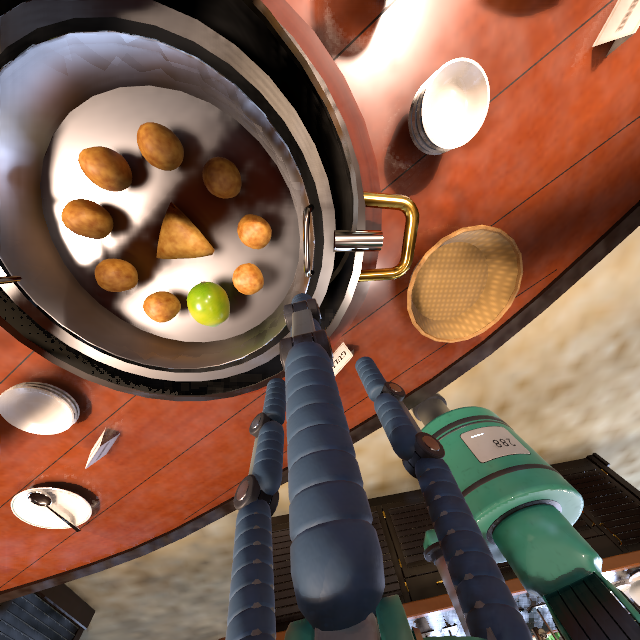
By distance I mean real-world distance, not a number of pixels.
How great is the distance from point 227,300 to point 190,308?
1.68 inches

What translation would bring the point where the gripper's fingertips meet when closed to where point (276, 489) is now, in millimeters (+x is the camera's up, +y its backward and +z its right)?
(-55, 54, -20)

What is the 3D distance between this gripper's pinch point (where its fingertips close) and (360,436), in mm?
694

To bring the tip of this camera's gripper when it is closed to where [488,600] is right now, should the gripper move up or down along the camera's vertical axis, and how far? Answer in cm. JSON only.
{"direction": "down", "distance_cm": 5.1}

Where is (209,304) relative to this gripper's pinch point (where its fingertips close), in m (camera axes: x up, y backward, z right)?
(0.049, -0.105, -0.128)

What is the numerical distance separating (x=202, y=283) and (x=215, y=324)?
52 millimetres

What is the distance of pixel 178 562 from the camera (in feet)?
7.947

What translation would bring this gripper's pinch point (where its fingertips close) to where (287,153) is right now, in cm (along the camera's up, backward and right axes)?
(19.4, -5.8, -2.9)

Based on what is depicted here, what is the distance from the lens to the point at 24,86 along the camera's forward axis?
0.199m

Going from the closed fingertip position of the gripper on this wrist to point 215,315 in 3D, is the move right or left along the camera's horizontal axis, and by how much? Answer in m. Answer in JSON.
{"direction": "left", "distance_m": 0.124}

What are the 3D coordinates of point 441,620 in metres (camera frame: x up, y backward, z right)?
(-2.211, -1.736, 0.894)

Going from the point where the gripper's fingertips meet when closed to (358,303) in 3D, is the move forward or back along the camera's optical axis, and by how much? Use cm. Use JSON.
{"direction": "forward", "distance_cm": 18.4}

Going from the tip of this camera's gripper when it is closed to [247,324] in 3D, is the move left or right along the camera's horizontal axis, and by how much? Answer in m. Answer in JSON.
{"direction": "left", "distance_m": 0.103}

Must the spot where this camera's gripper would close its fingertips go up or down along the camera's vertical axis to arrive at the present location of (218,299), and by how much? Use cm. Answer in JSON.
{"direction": "up", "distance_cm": 5.5}

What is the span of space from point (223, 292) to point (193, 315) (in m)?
0.044

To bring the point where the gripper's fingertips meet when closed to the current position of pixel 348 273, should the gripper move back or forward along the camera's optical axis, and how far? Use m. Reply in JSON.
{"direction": "forward", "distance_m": 0.133}

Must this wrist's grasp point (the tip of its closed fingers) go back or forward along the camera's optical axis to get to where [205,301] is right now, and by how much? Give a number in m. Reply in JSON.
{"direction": "forward", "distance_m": 0.103}

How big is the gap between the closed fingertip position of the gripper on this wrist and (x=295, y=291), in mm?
155

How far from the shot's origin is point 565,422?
2283 mm

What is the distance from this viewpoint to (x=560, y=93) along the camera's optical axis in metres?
0.461
